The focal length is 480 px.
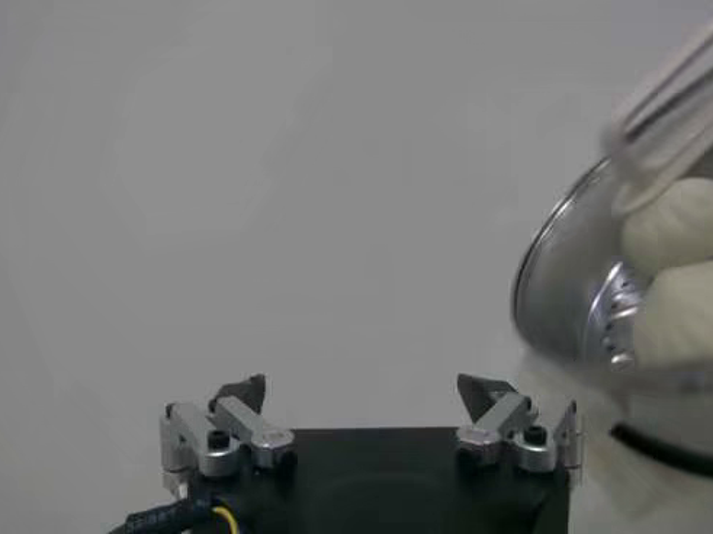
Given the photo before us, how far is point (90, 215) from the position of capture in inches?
21.66

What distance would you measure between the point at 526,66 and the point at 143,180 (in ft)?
1.517

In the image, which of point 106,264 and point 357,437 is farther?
point 106,264

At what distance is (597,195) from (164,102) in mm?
459

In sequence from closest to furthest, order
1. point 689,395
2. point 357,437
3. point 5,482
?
point 357,437, point 689,395, point 5,482

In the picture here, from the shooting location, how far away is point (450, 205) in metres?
0.572

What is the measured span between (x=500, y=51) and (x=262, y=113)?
0.920ft

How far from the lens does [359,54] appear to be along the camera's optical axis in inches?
21.32

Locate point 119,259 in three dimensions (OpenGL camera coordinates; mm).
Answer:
(-284, 10, -558)

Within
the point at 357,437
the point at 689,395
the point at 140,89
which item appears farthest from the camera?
the point at 140,89

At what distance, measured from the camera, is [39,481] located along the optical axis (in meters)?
0.588

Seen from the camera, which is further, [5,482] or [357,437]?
[5,482]

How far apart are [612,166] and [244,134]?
37.6 cm

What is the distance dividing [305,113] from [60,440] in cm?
50.8

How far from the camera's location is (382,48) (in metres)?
0.542

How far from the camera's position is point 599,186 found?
389 mm

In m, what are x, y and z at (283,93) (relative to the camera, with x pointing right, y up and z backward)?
(-0.084, 0.198, -0.543)

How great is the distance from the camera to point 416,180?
0.565m

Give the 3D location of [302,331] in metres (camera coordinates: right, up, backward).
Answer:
(-0.067, -0.079, -0.583)

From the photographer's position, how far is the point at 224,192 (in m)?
0.554

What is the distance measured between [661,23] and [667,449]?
1.685ft

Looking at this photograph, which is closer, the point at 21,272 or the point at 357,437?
the point at 357,437

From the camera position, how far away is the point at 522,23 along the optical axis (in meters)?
0.545
